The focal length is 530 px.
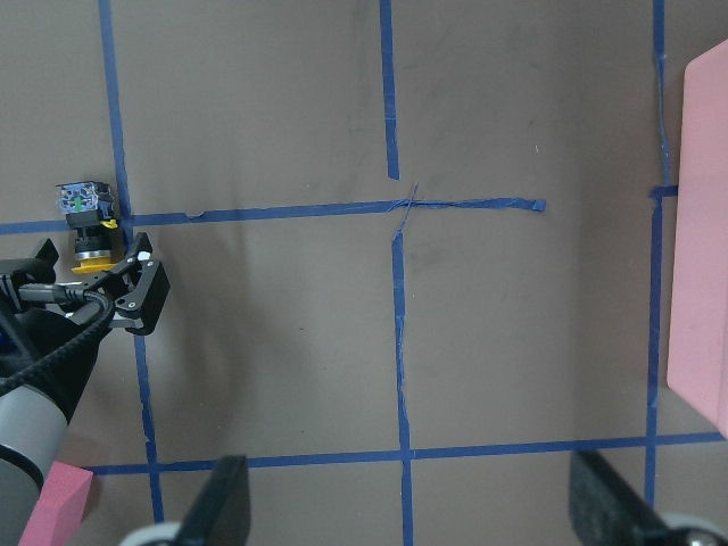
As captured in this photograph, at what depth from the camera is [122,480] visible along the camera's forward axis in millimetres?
507

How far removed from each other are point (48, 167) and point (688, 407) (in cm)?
62.6

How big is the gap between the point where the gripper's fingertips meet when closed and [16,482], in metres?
0.24

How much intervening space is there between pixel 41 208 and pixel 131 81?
139 mm

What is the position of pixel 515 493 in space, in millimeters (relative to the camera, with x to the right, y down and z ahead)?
(146, 212, 511)

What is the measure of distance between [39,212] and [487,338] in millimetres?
419

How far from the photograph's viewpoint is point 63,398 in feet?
1.06

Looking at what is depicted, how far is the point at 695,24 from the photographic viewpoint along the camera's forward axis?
447mm

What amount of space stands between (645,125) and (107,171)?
472 mm

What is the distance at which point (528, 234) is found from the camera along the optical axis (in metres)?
0.47

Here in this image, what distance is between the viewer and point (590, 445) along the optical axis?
1.654ft

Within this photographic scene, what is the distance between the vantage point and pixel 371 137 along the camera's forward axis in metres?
0.46

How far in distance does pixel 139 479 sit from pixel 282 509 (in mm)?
140

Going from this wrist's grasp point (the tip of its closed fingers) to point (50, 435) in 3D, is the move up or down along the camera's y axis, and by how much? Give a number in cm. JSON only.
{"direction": "down", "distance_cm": 3.6}

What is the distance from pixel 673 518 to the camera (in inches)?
20.30

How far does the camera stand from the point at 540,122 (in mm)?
458

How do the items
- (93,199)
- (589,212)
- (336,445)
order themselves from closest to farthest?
(93,199), (589,212), (336,445)

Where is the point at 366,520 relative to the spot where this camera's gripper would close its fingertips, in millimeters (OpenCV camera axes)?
(-11, 182, 354)

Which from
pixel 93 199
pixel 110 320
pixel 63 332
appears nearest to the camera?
pixel 63 332

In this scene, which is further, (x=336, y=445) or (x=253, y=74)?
(x=336, y=445)

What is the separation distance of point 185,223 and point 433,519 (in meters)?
0.37

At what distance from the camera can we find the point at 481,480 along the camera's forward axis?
50.9 cm

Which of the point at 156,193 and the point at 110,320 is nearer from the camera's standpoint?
the point at 110,320

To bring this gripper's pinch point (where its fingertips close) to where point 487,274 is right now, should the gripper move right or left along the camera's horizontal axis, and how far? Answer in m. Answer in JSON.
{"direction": "right", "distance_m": 0.098}

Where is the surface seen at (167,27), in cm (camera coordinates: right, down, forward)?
(-16.7, -20.9, 44.5)

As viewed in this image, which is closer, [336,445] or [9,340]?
[9,340]

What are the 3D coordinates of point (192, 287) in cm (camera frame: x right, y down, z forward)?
(-15.6, 1.1, 47.8)
